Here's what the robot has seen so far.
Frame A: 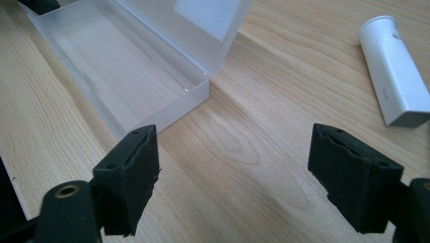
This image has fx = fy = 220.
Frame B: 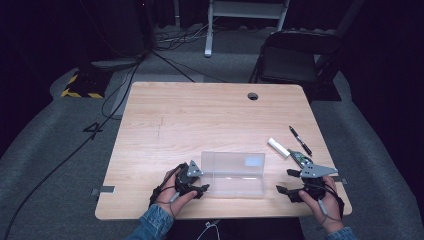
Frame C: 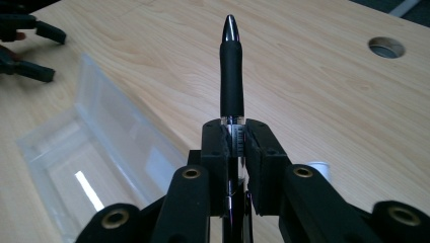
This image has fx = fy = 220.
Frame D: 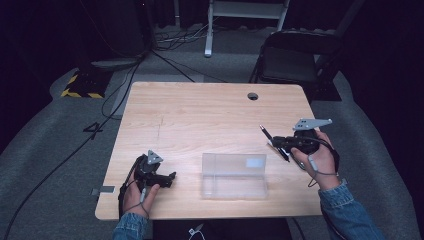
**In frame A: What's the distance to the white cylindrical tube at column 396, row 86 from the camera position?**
5.5 inches

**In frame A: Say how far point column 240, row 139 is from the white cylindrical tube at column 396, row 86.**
4.1 inches

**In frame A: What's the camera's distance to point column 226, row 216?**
4.7 inches

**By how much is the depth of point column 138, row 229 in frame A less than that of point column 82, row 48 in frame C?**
9.9 inches

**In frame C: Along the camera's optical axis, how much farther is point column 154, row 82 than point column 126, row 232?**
10.3 inches

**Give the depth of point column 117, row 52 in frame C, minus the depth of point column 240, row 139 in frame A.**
8.4 inches

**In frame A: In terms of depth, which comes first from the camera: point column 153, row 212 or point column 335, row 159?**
point column 335, row 159

